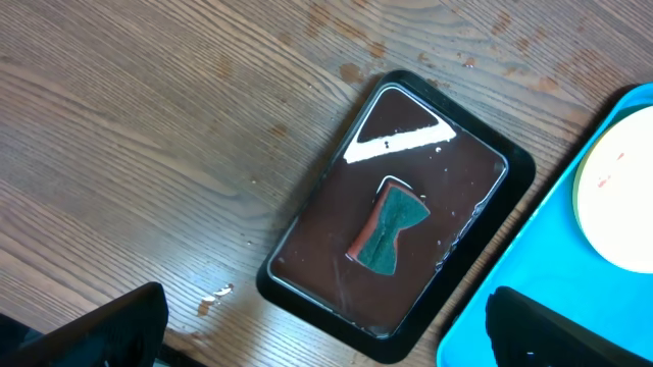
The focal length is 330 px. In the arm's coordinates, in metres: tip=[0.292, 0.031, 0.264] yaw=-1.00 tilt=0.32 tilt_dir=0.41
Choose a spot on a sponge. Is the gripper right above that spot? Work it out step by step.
Sponge: at (400, 210)
Spot straight below the gripper: (313, 181)
Gap right in the picture: about 0.097 m
Gap up in the picture: about -0.031 m
Picture right, in the arm's axes = (cos(yaw), sin(yaw)) = (cos(-1.00), sin(-1.00)) = (0.540, -0.841)
Picture up, in the arm's axes = (-sin(yaw), cos(yaw)) = (0.841, 0.540)
Move = gap right * picture right + gap up * picture up = 0.097 * (0.540, -0.841) + (-0.031) * (0.841, 0.540) = (0.026, -0.098) m
New position = tip + move = (0.292, 0.031) + (0.026, -0.098) = (0.318, -0.067) m
Length of the move = sqrt(0.026^2 + (-0.098)^2) = 0.101 m
Lined up (within 0.02 m)? 0.101 >= 0.02, so no
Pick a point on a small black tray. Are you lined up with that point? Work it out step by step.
Small black tray: at (389, 350)
Spot straight below the gripper: (313, 181)
Gap right in the picture: about 0.088 m
Gap up in the picture: about -0.194 m
Picture right, in the arm's axes = (cos(yaw), sin(yaw)) = (cos(-1.00), sin(-1.00)) = (0.540, -0.841)
Picture up, in the arm's axes = (-sin(yaw), cos(yaw)) = (0.841, 0.540)
Move = gap right * picture right + gap up * picture up = 0.088 * (0.540, -0.841) + (-0.194) * (0.841, 0.540) = (-0.116, -0.179) m
New position = tip + move = (0.292, 0.031) + (-0.116, -0.179) = (0.176, -0.148) m
Length of the move = sqrt((-0.116)^2 + (-0.179)^2) = 0.213 m
Lined up (within 0.02 m)? 0.213 >= 0.02, so no
